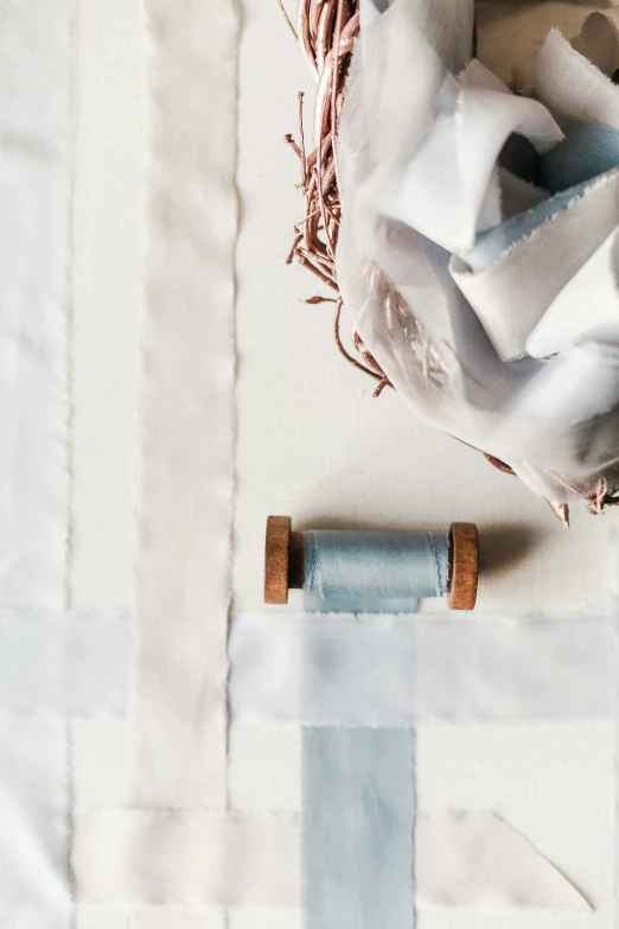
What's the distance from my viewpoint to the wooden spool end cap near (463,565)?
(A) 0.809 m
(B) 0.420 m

B

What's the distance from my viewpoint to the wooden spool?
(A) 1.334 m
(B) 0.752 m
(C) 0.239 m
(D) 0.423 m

D

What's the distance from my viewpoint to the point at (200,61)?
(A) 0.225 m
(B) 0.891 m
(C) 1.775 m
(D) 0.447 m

D

